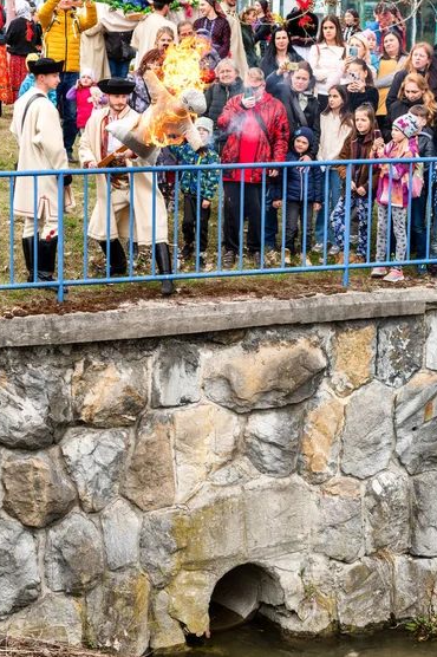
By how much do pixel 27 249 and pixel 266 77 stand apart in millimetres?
4091

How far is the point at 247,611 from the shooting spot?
424 inches

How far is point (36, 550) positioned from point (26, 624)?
472mm

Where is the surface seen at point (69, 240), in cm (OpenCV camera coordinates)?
(-111, -66, 1144)

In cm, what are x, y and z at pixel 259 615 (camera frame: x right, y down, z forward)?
(29, 201, 1075)

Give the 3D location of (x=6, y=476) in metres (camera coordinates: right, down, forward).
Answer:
(-1.29, 0.91, 9.36)

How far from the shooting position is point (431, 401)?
34.8 feet

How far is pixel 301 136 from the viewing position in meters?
12.1

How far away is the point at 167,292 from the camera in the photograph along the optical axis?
10.1m

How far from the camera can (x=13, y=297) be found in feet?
32.2

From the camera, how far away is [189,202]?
11.5 meters

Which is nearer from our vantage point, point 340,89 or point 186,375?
point 186,375

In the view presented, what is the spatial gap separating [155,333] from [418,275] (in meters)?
2.45

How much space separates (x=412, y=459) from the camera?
1066 centimetres

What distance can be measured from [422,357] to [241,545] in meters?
1.79

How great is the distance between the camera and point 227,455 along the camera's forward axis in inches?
394

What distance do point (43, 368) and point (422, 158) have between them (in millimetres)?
3117

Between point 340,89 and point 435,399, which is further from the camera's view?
point 340,89

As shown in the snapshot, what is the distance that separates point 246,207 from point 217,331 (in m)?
2.15

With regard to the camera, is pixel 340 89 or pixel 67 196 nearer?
pixel 67 196

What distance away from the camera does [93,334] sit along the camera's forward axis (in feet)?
30.5
